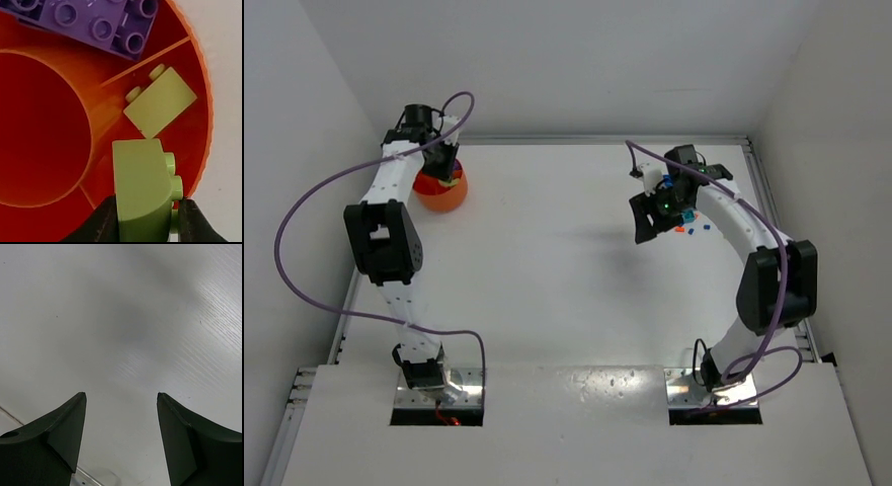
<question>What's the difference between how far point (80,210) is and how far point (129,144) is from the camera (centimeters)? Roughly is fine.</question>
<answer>Close to 6 cm.</answer>
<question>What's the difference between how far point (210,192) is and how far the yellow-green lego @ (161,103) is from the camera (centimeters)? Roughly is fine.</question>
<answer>Close to 8 cm.</answer>
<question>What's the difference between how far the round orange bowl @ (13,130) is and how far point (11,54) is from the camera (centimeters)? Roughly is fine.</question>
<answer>Close to 5 cm.</answer>
